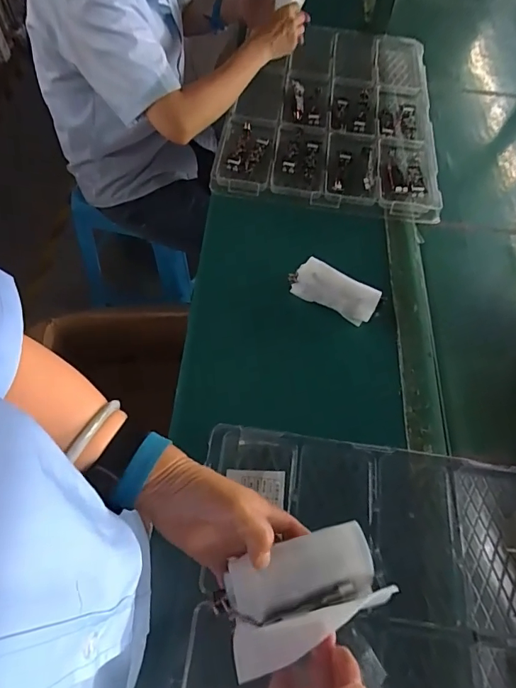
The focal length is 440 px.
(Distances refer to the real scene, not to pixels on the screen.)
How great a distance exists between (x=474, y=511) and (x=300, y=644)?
0.326 m

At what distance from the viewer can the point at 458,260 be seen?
29.63 inches

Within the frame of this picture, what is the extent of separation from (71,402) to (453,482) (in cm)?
44.9

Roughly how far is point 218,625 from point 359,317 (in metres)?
0.418

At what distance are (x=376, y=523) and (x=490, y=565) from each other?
13.6 centimetres

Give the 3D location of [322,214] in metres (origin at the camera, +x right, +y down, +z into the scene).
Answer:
(0.110, -0.222, 0.749)

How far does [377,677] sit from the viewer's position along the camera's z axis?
281 millimetres

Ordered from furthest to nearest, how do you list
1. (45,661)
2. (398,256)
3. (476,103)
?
1. (476,103)
2. (398,256)
3. (45,661)

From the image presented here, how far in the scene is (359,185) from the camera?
76.6cm

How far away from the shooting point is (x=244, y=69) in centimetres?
77.1

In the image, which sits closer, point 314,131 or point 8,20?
point 314,131

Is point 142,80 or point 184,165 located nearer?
point 142,80

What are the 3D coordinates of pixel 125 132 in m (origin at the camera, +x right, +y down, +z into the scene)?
(-0.273, -0.435, 0.901)

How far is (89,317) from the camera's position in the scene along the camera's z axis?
109.4 cm

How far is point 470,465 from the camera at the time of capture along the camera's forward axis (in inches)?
21.10

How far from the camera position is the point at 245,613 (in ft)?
1.090

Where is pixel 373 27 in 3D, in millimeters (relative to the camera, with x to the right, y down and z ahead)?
(276, -754, 1040)

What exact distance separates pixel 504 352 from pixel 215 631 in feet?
1.910

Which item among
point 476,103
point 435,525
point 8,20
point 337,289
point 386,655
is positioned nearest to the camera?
point 386,655

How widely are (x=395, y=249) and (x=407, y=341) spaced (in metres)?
0.172

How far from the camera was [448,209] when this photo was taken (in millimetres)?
767

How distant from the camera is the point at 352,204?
757mm

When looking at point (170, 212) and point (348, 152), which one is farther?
point (170, 212)
